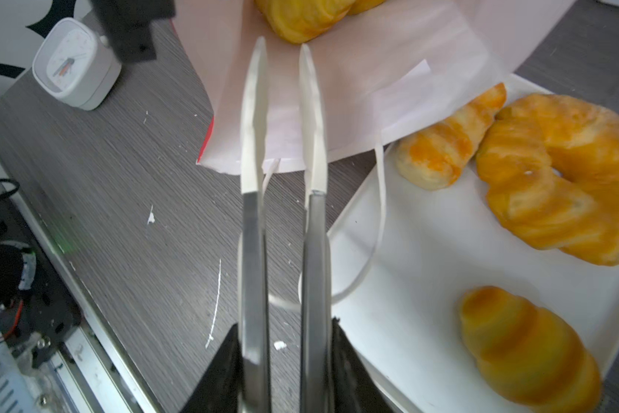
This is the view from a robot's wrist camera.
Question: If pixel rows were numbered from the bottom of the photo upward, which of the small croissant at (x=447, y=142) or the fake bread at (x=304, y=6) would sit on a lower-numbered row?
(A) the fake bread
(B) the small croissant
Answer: (B) the small croissant

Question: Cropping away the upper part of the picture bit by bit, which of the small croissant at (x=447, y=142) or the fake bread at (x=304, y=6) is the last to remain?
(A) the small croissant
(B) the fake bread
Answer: (A) the small croissant

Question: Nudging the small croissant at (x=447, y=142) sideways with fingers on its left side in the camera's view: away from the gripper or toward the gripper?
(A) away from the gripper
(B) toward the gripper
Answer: (A) away from the gripper

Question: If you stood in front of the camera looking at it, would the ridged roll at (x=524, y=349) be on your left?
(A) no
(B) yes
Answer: (B) yes

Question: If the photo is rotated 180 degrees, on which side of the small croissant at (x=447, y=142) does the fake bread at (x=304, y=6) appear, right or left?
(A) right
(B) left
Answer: (A) right

